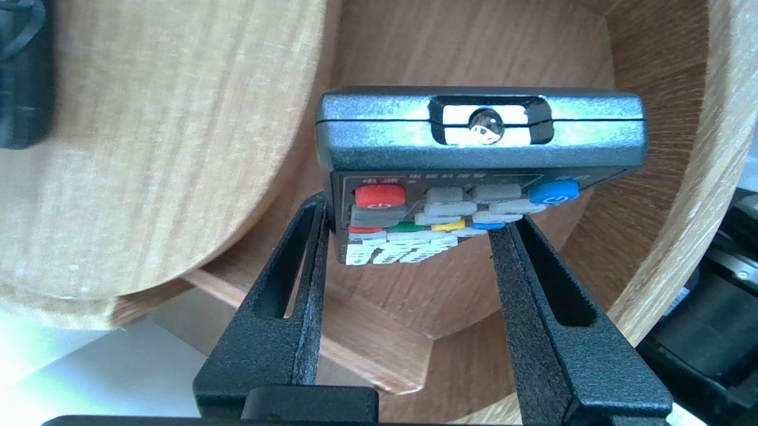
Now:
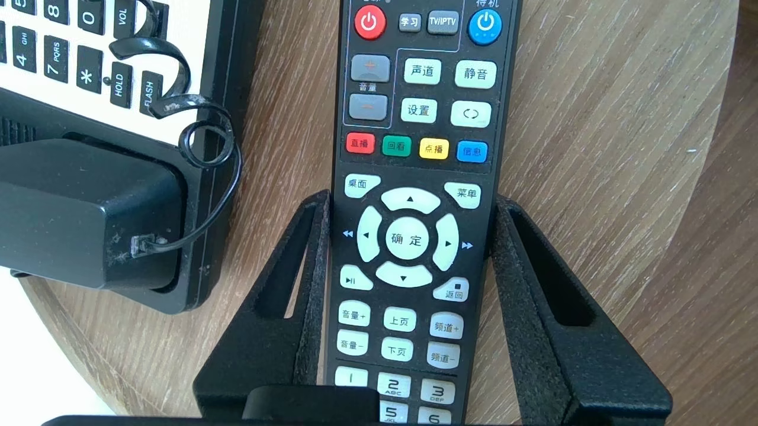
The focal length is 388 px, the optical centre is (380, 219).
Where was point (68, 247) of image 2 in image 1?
out of view
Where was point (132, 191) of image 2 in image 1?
out of view
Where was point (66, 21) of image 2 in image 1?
out of view
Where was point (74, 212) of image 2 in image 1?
out of view
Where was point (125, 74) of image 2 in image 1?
out of view
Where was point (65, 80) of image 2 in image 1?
out of view
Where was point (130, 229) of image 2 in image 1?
out of view
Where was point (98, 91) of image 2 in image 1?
out of view
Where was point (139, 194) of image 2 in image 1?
out of view
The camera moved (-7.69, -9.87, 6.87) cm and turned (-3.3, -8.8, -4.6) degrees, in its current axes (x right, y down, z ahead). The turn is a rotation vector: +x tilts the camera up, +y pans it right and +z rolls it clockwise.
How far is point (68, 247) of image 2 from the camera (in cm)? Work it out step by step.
Same point in image 1: out of view, so can't triangulate
Depth ~ 12.5 cm
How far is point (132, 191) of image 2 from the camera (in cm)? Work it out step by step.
Same point in image 1: out of view, so can't triangulate
Depth ~ 12.9 cm
